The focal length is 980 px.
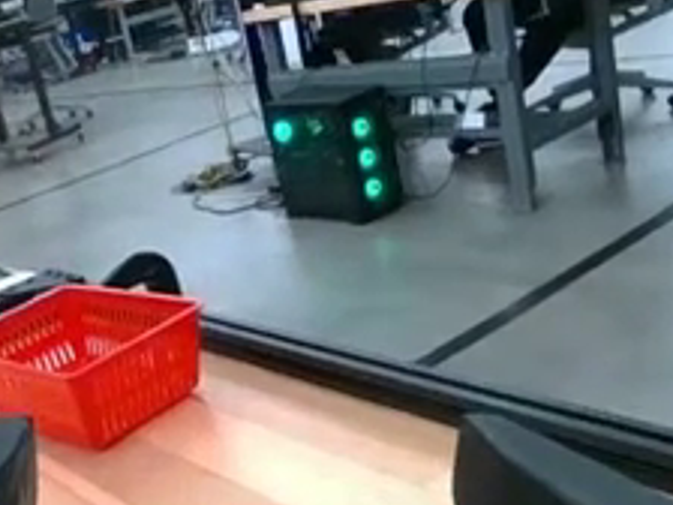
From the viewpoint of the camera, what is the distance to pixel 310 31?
3.70 m

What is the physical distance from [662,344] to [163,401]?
1.99m

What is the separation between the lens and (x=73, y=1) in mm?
5043

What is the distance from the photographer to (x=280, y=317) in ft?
9.52

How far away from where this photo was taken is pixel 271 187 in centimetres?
428.4

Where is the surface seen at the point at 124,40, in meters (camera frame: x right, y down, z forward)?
(-1.174, -1.164, 5.297)

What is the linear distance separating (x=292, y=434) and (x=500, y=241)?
106.23 inches

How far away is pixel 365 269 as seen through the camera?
317.1 centimetres

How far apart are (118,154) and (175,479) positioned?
189.97 inches

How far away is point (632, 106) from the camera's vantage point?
443.1cm

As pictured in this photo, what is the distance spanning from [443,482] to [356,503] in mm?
42

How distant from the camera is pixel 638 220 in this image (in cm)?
315.7

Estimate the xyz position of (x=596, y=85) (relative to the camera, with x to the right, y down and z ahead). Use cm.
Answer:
(92.2, -60.5, 381.0)

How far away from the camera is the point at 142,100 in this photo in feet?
18.37

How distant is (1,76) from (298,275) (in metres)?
2.83

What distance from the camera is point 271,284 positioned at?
319.4 centimetres

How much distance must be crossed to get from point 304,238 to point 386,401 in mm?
3029

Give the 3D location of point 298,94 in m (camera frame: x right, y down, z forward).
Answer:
(-0.153, -0.575, 3.632)
